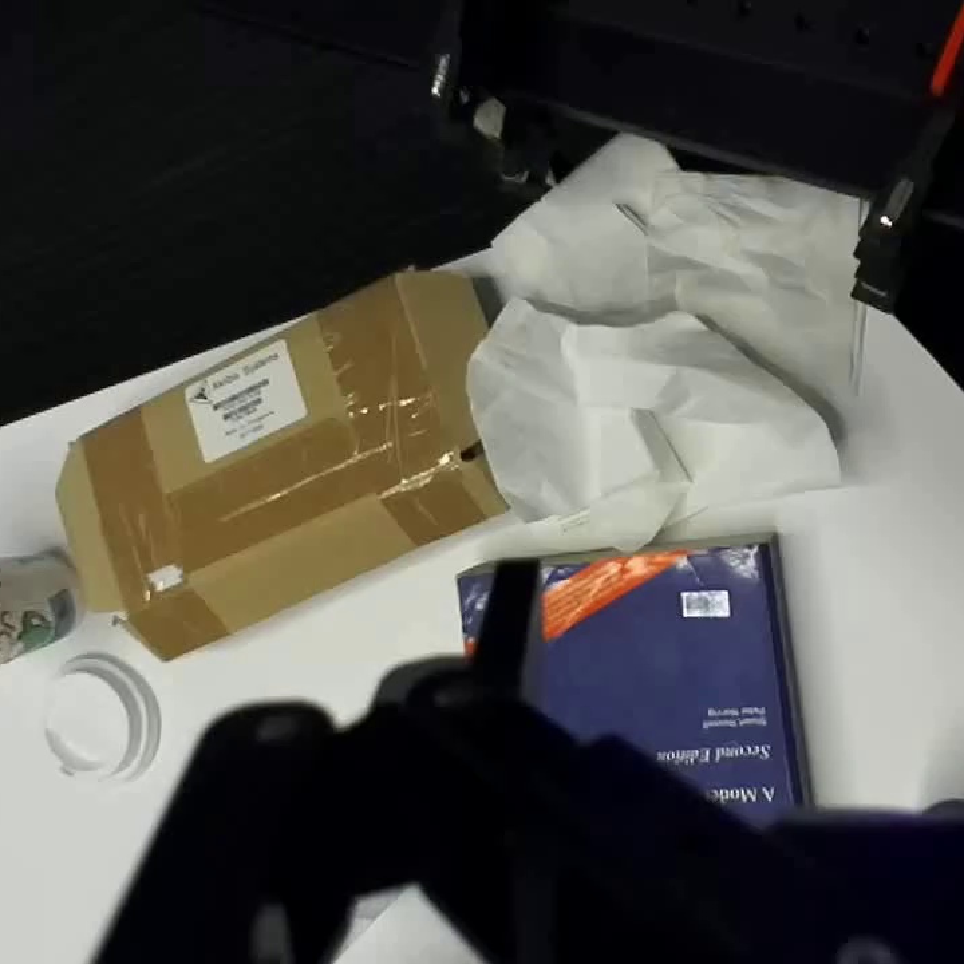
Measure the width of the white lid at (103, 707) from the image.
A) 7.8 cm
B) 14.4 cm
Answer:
A
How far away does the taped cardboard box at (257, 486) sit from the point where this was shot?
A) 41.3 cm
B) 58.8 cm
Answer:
B
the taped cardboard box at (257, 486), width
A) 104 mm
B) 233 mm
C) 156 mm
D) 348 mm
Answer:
C
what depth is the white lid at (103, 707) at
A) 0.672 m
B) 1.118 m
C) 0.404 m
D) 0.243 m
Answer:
A
